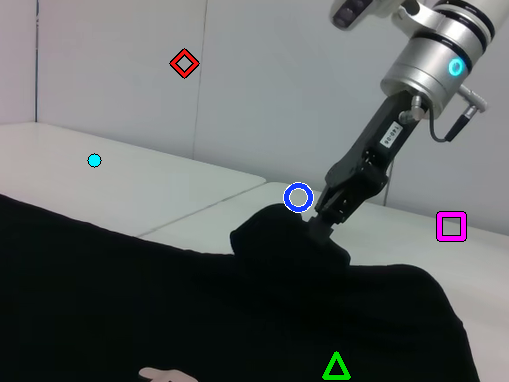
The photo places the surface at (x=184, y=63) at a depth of 97.6 centimetres.
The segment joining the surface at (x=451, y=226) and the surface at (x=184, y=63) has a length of 53.4 centimetres.
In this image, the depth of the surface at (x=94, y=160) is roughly 91.5 centimetres.
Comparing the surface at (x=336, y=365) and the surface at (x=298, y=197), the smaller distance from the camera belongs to the surface at (x=336, y=365).
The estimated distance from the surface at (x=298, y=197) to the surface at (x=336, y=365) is 47.7 centimetres.
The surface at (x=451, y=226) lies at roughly 79.8 centimetres from the camera.
